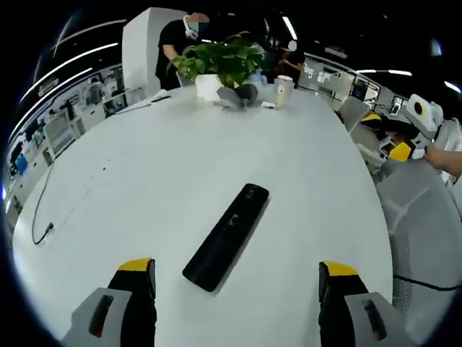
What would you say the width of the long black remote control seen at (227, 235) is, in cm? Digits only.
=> 4.0
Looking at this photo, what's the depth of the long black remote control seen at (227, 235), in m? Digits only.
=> 0.163
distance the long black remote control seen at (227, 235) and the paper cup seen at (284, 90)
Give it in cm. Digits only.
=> 55.9
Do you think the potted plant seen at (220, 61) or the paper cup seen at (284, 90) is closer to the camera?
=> potted plant
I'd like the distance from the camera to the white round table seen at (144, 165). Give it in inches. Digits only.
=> 10.1
